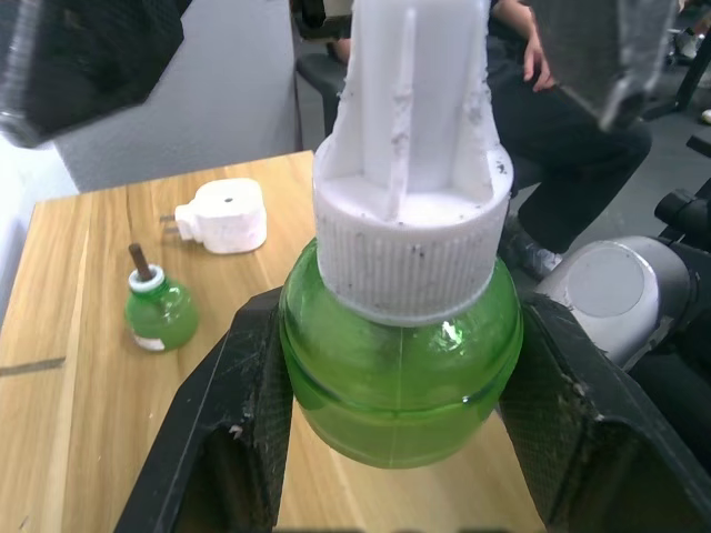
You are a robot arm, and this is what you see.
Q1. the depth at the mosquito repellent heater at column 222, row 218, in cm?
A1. It's about 35.8 cm away.

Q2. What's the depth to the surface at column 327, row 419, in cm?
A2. It's about 7.0 cm away.

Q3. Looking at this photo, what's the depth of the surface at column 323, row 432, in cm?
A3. 7.5 cm from the camera.

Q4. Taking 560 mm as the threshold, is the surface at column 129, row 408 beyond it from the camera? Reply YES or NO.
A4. NO

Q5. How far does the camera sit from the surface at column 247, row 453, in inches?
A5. 2.3 in.

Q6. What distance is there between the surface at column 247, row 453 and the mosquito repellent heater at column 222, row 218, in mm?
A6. Looks like 319 mm.

